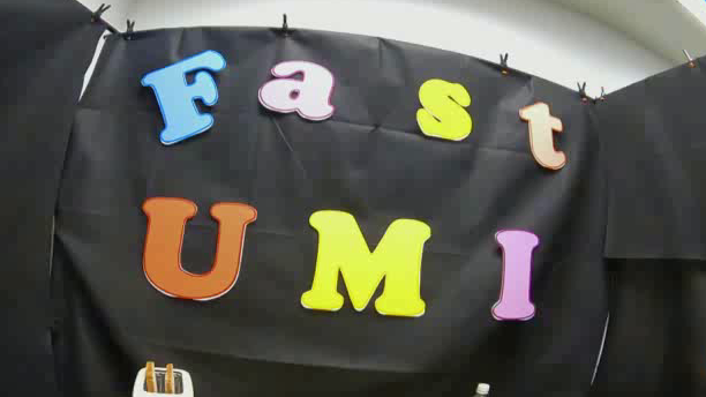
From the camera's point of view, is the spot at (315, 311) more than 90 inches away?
no

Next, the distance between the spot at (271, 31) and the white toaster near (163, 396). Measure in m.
1.265 metres

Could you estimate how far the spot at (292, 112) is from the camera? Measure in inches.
42.8 inches

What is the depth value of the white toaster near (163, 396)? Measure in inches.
20.4 inches

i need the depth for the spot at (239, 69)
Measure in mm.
1091 millimetres

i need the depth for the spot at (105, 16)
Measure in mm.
985 millimetres

